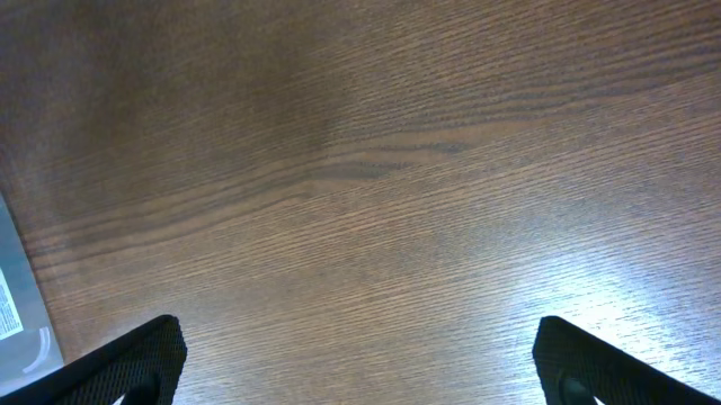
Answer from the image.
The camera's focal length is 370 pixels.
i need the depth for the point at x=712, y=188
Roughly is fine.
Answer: about 20 cm
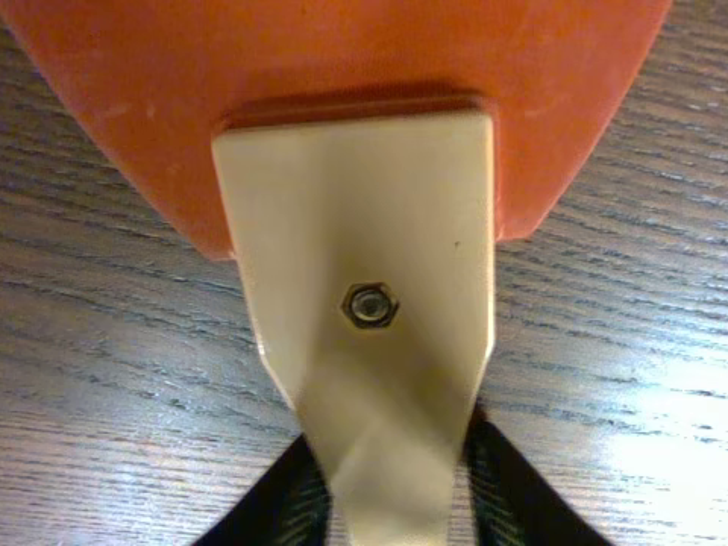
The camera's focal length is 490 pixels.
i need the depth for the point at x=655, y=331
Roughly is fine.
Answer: about 8 cm
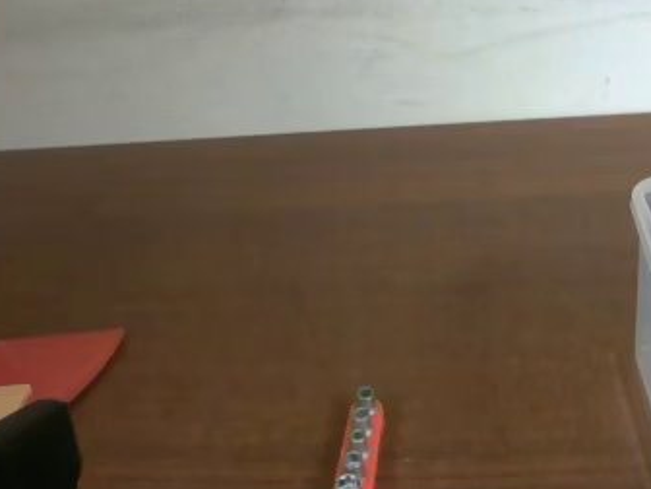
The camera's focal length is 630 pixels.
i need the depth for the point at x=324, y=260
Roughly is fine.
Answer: about 44 cm
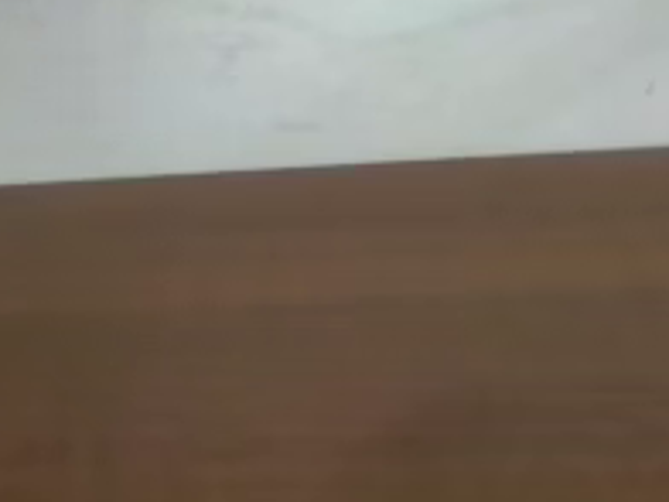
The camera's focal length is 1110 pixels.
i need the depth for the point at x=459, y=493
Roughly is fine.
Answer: about 37 cm
